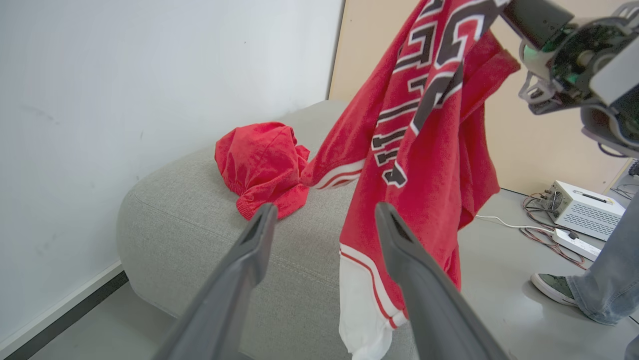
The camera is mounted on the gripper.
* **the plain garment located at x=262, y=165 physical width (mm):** 151
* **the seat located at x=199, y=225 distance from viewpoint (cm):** 37
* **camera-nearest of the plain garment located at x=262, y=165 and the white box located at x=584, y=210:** plain garment
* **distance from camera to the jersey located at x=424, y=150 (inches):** 7
